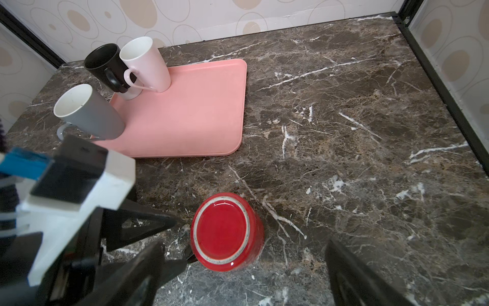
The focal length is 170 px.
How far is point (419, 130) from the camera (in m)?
0.297
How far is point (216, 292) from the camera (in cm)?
24.6
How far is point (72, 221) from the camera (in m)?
0.115
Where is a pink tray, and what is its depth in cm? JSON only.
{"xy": [184, 121], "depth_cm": 40.1}
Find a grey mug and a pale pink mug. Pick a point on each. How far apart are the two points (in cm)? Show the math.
Grey mug: pixel (82, 107), depth: about 32.6 cm
Pale pink mug: pixel (143, 68), depth: about 38.9 cm
Offset in the image plane: about 12.7 cm
Depth offset = 38.9 - 32.6 = 6.3 cm
Total distance = sqrt(offset in the image plane^2 + depth offset^2) = sqrt(12.7^2 + 6.3^2) = 14.2 cm
